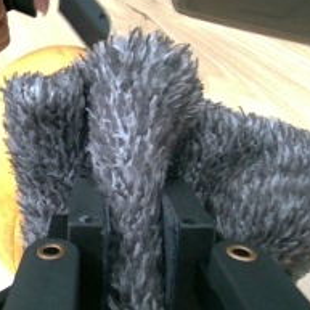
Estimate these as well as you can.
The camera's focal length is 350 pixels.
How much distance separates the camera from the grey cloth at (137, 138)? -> 8.0 centimeters
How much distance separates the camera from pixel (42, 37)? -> 41.9 centimeters
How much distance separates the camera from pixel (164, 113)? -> 8.4 centimeters
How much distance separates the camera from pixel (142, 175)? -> 7.9 centimeters
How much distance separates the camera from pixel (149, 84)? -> 8.3 centimeters
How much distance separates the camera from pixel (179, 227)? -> 7.1 centimeters
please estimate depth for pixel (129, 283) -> 7.5 centimeters
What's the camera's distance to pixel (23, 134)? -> 8.2 centimeters
